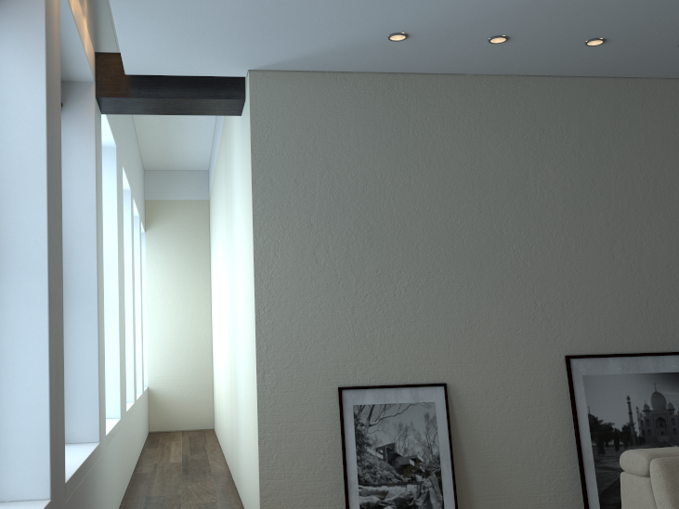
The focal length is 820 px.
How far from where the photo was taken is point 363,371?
5.17 m

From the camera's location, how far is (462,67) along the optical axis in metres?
5.37

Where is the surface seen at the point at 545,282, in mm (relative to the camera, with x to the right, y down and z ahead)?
(1348, 188, 5458)

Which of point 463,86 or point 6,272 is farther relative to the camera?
point 463,86

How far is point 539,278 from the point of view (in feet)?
17.9

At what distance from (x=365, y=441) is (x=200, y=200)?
8.10m

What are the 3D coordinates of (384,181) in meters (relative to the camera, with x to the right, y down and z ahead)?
(0.28, -0.47, 5.33)

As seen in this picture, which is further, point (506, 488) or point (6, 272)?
point (506, 488)

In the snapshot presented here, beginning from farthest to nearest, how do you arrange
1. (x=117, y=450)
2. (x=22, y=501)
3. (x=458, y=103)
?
(x=117, y=450)
(x=458, y=103)
(x=22, y=501)

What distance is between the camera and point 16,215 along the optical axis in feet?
10.7

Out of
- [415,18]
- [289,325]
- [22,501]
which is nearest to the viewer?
[22,501]

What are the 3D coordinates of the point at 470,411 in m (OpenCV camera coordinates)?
(0.84, 1.01, 5.27)

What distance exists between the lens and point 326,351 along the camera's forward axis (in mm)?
5135

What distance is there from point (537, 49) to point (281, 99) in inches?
62.5

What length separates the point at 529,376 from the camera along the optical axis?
537 cm

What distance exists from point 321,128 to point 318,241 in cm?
72

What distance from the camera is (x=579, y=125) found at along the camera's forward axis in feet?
18.4

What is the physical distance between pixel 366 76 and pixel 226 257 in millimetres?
3310

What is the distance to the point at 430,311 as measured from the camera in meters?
5.29

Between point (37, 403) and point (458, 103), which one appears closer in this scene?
point (37, 403)

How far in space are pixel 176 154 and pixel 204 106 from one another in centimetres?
606

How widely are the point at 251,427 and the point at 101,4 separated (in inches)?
126

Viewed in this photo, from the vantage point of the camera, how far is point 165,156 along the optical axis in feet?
38.1
